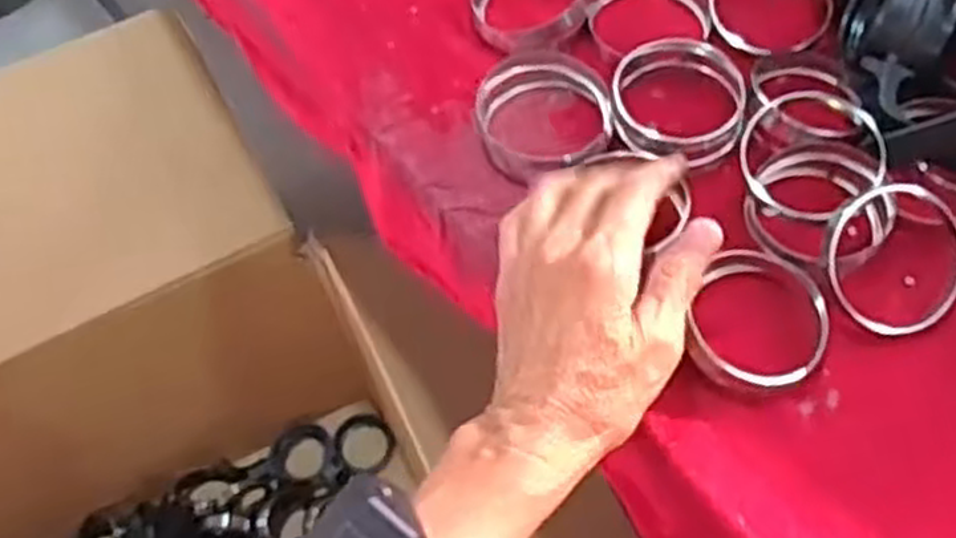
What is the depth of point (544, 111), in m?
0.520
